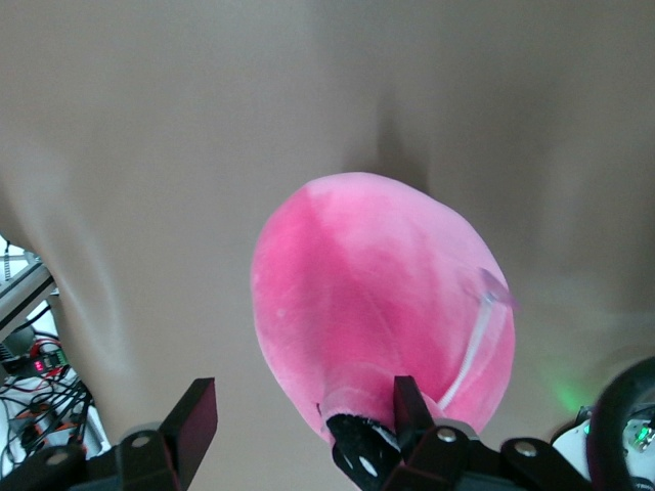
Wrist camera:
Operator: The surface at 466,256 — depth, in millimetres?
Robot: 203 millimetres
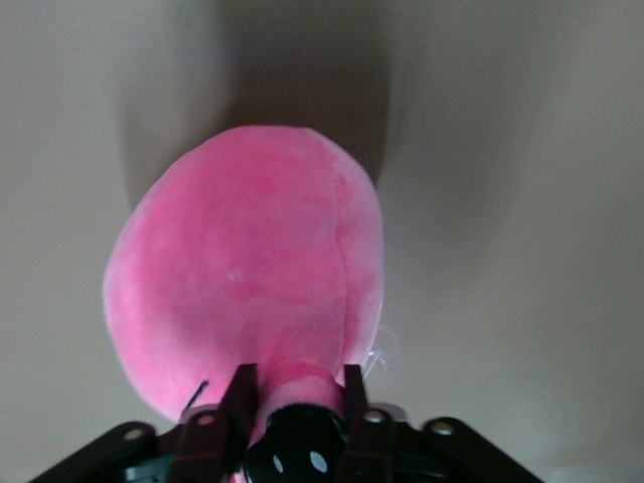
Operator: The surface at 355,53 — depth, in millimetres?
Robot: 207 millimetres
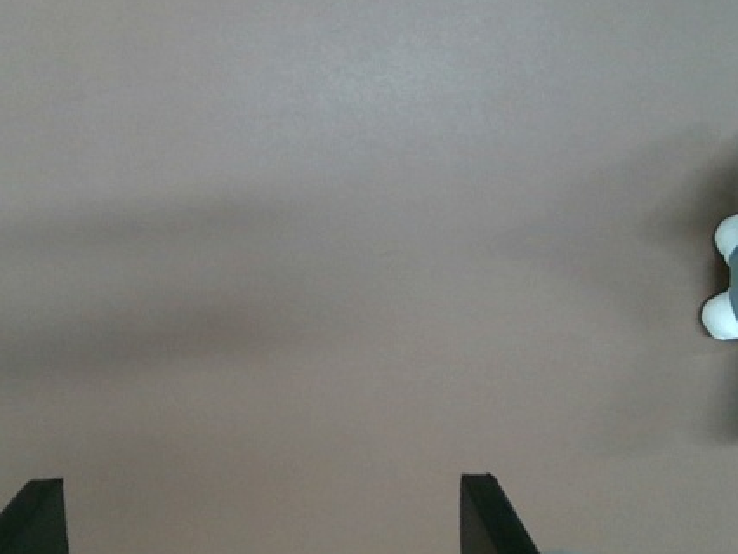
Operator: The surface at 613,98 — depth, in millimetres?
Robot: 578 millimetres
